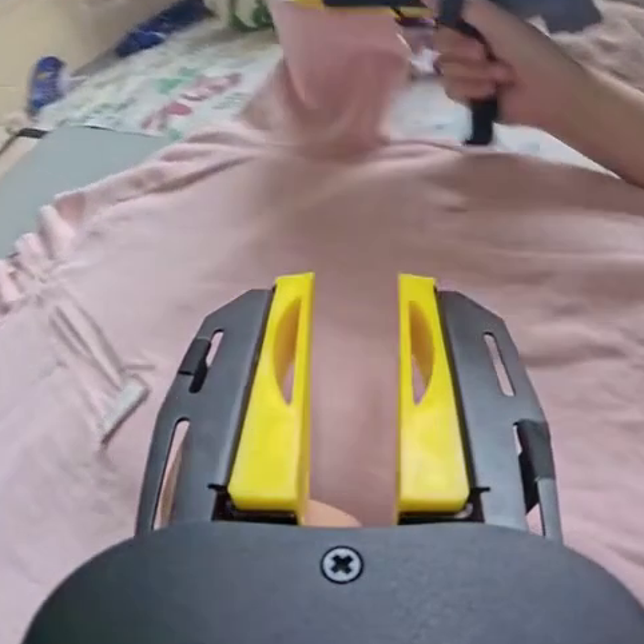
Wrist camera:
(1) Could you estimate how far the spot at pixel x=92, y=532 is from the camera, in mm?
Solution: 189mm
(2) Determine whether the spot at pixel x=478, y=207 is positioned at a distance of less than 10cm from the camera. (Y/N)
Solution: N
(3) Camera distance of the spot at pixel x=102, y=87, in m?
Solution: 1.051m
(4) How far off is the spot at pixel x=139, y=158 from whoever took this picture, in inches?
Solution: 20.2in
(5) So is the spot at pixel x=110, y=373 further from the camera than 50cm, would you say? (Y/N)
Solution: N
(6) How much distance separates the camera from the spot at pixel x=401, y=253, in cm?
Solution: 25.1cm
